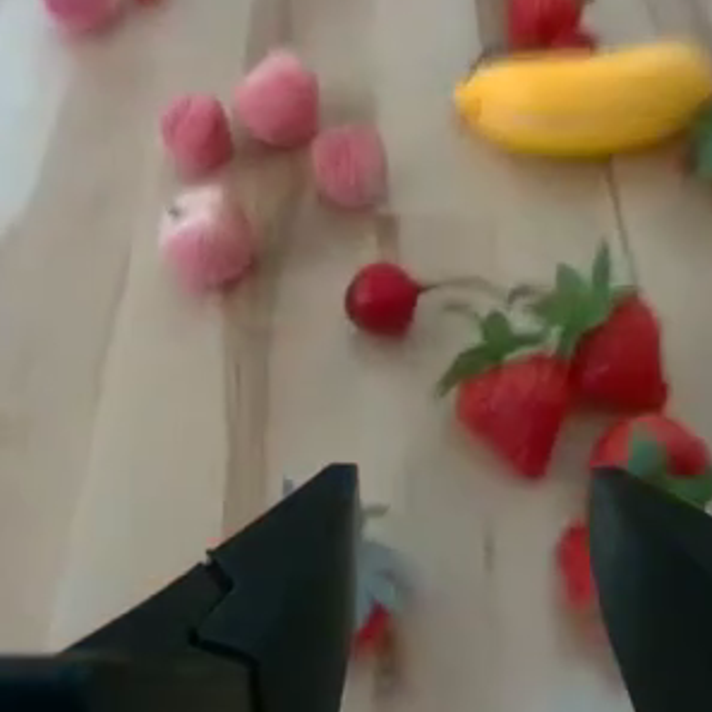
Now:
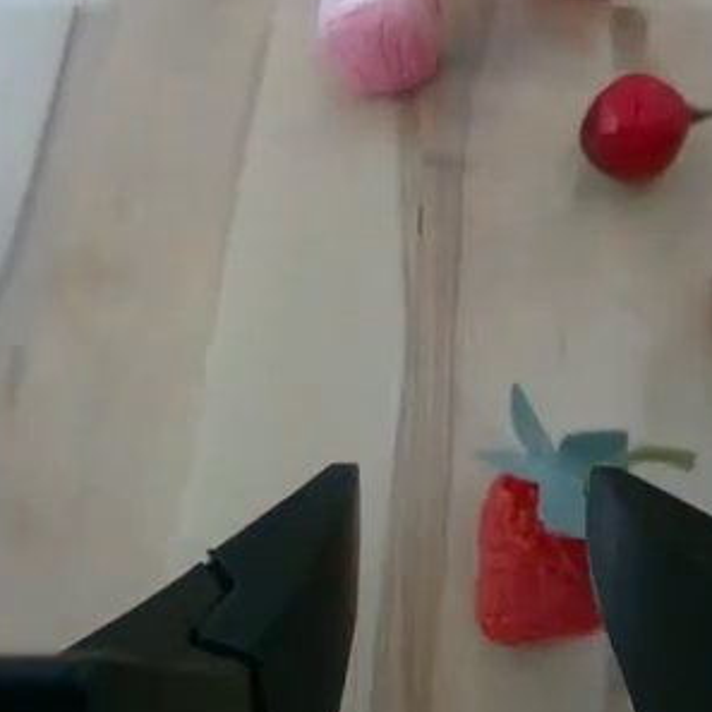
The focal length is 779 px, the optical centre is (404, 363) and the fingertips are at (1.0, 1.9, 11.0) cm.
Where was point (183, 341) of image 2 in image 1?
[62, 477]
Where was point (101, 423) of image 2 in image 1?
out of view
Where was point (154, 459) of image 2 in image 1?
[37, 565]
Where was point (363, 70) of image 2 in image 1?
[192, 274]
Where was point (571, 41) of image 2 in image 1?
[347, 241]
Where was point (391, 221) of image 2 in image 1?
[218, 378]
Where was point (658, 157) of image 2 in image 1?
[401, 317]
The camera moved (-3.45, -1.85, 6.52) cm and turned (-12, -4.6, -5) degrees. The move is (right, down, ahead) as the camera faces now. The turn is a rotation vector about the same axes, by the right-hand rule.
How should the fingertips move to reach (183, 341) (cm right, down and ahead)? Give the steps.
Same point in image 1: (62, 477)
Lens distortion: small
With the camera's turn undone = (62, 477) rotated by (12, 4.6, 5) degrees = (134, 286)
Parallax in y = 286 - 341 = -55 px
Pixels from centre = 286 - 363 = -77 px
Depth = (focal length * move down - pixels from centre * move ahead) / parallax = (779 * (-1.85) - (-77) * 6.52) / (-55) = (-1441.15 - (-502.04)) / (-55) = -939.11 / (-55) = 17.1 cm
Right of the camera = (x - centre x) * depth / focal length = (183 - 404) * 17.1 / 779 = -4.9 cm
Down from the camera = (y - centre y) * depth / focal length = (341 - 363) * 17.1 / 779 = -0.5 cm
Offset = (right, down, depth) - fingertips = (-4.9, -0.5, 17.1) - (1.0, 1.9, 11.0) = (-5.9, -2.4, 6.1) cm
Would the fingertips close on that exact spot? no
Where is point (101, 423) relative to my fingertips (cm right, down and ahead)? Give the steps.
Same point in image 1: out of view, so can't triangulate
Depth by eye: about 17.0 cm
Right of the camera = (x - centre x) * depth / focal length = (101 - 404) * 17.0 / 779 = -6.6 cm
Down from the camera = (y - centre y) * depth / focal length = (423 - 363) * 17.0 / 779 = 1.3 cm
Offset = (right, down, depth) - fingertips = (-6.6, 1.3, 17.0) - (1.0, 1.9, 11.0) = (-7.6, -0.6, 6.0) cm
Would the fingertips close on that exact spot? no
